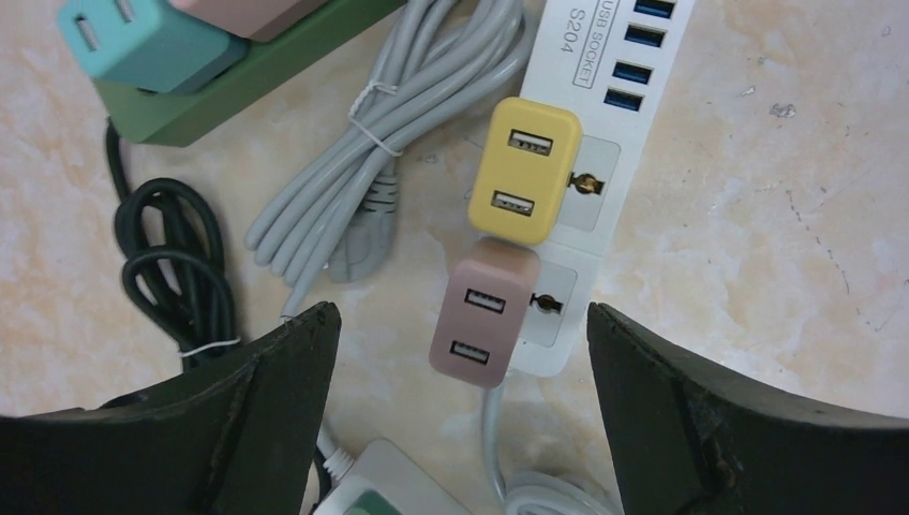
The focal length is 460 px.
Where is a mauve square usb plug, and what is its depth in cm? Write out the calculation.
Position in the image: (482, 327)
Edges: (444, 298), (521, 323)
Apparent size = √((521 - 444)² + (323 - 298)²) = 81 px
Actual size ≈ 2.5 cm
Depth = focal length × actual size / apparent size = 460 × 2.5 / 81 = 14.2 cm
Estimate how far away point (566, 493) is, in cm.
19.0
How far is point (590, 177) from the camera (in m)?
0.17
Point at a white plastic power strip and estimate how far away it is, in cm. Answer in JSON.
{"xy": [587, 64], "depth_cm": 16.3}
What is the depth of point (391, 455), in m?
0.24
